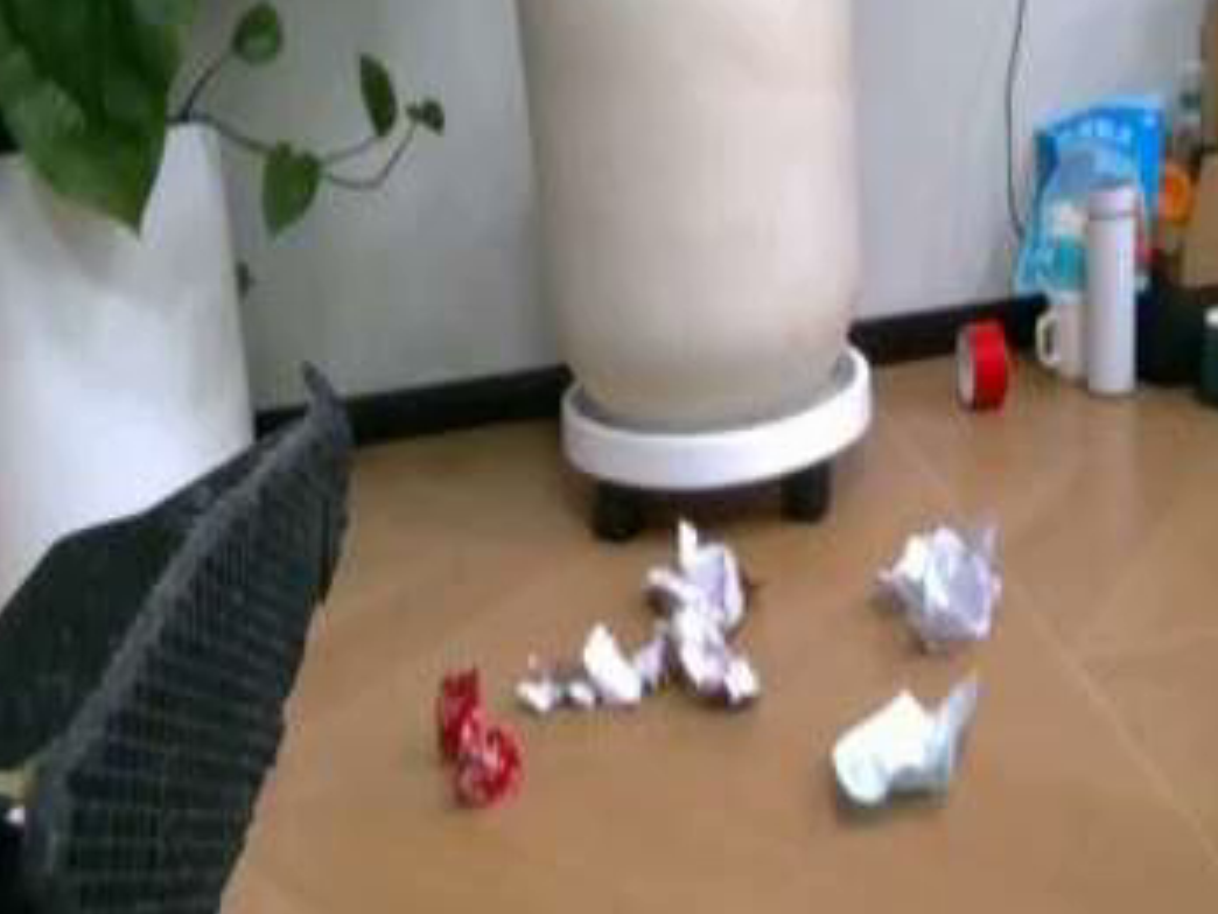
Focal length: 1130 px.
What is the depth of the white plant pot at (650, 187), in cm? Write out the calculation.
True span ≈ 35.4 cm
Edge pixels: (540, 196), (851, 173)
Span in the image = √((851 - 540)² + (196 - 173)²) = 312 px
Distance = focal length × true span / span in the image = 1130 × 35.4 / 312 = 128.2 cm
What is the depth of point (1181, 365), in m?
1.572
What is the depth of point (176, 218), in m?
1.233
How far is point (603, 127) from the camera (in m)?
1.212
